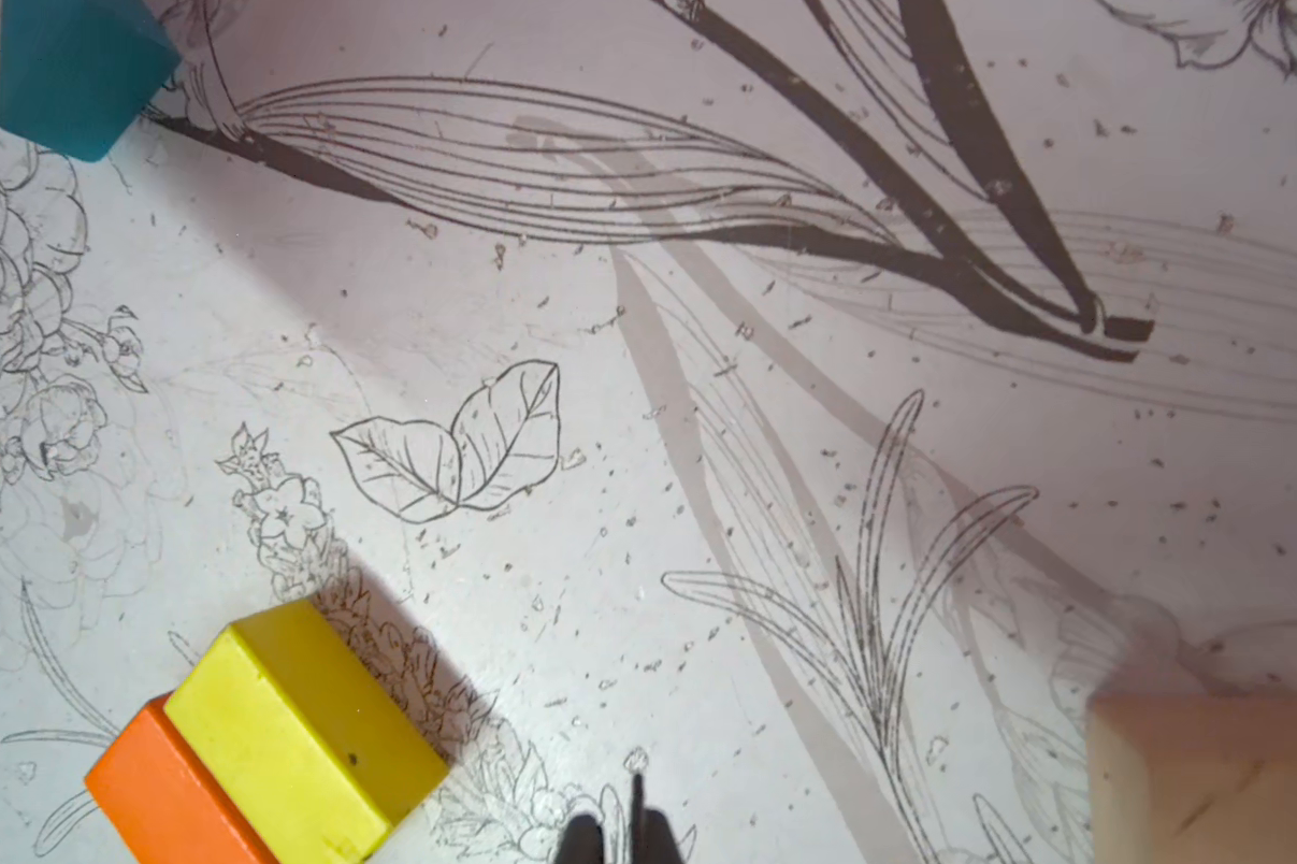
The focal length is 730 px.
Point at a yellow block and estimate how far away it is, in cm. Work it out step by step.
Position in the image: (290, 723)
Edges: (217, 638), (383, 840)
Apparent size = √((383 − 217)² + (840 − 638)²) = 261 px
Physical size ≈ 5.9 cm
Depth = focal length × physical size ÷ apparent size = 730 × 5.9 ÷ 261 = 16.5 cm
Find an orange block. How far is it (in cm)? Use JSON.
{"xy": [197, 849], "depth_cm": 17.6}
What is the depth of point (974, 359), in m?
0.163
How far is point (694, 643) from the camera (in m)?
0.178
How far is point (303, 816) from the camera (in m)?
0.169
